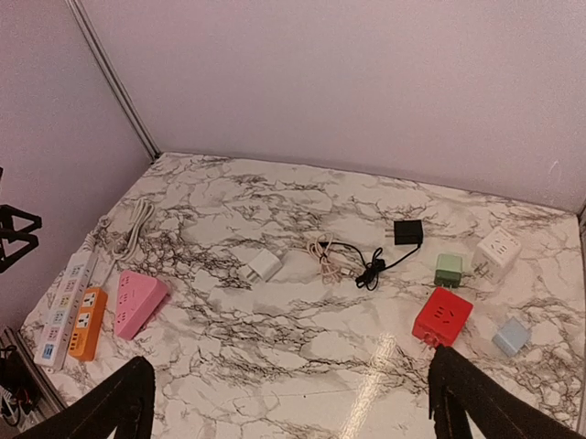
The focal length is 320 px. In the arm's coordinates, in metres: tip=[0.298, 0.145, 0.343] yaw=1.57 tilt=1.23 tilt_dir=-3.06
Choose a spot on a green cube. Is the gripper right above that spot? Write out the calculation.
Green cube: pixel (449, 269)
Going straight down, the gripper lands at: (351, 437)
Offset right in the image ≈ 0.177 m
Offset up in the image ≈ 0.210 m
Image right, in the arm's axes = (cos(yaw), sin(yaw)) = (cos(1.57), sin(1.57)) = (0.001, 1.000)
Image up, in the arm's axes = (-sin(yaw), cos(yaw)) = (-1.000, 0.001)
Move = offset right · image right + offset up · image up = 0.177 · (0.001, 1.000) + 0.210 · (-1.000, 0.001) = (-0.210, 0.177) m
New position = tip + move = (0.298, 0.145) + (-0.210, 0.177) = (0.088, 0.322) m
Distance to move = √((-0.210)² + 0.177²) = 0.275 m
Lined up (within 0.02 m)? 0.275 ≥ 0.02, so no
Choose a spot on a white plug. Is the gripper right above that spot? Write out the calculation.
White plug: pixel (263, 267)
Going straight down, the gripper lands at: (351, 437)
Offset right in the image ≈ -0.113 m
Offset up in the image ≈ 0.276 m
Image right, in the arm's axes = (cos(yaw), sin(yaw)) = (cos(1.57), sin(1.57)) = (0.001, 1.000)
Image up, in the arm's axes = (-sin(yaw), cos(yaw)) = (-1.000, 0.001)
Move = offset right · image right + offset up · image up = -0.113 · (0.001, 1.000) + 0.276 · (-1.000, 0.001) = (-0.276, -0.113) m
New position = tip + move = (0.298, 0.145) + (-0.276, -0.113) = (0.022, 0.032) m
Distance to move = √((-0.276)² + (-0.113)²) = 0.298 m
Lined up (within 0.02 m)? 0.298 ≥ 0.02, so no
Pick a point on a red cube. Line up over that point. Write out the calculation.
Red cube: pixel (442, 317)
Going straight down, the gripper lands at: (351, 437)
Offset right in the image ≈ 0.135 m
Offset up in the image ≈ 0.123 m
Image right, in the arm's axes = (cos(yaw), sin(yaw)) = (cos(1.57), sin(1.57)) = (0.001, 1.000)
Image up, in the arm's axes = (-sin(yaw), cos(yaw)) = (-1.000, 0.001)
Move = offset right · image right + offset up · image up = 0.135 · (0.001, 1.000) + 0.123 · (-1.000, 0.001) = (-0.123, 0.135) m
New position = tip + move = (0.298, 0.145) + (-0.123, 0.135) = (0.175, 0.280) m
Distance to move = √((-0.123)² + 0.135²) = 0.183 m
Lined up to begin with (within 0.02 m)? 0.183 ≥ 0.02, so no
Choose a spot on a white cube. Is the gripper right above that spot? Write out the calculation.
White cube: pixel (497, 251)
Going straight down, the gripper lands at: (351, 437)
Offset right in the image ≈ 0.249 m
Offset up in the image ≈ 0.201 m
Image right, in the arm's axes = (cos(yaw), sin(yaw)) = (cos(1.57), sin(1.57)) = (0.001, 1.000)
Image up, in the arm's axes = (-sin(yaw), cos(yaw)) = (-1.000, 0.001)
Move = offset right · image right + offset up · image up = 0.249 · (0.001, 1.000) + 0.201 · (-1.000, 0.001) = (-0.201, 0.249) m
New position = tip + move = (0.298, 0.145) + (-0.201, 0.249) = (0.097, 0.394) m
Distance to move = √((-0.201)² + 0.249²) = 0.320 m
Lined up (within 0.02 m)? 0.320 ≥ 0.02, so no
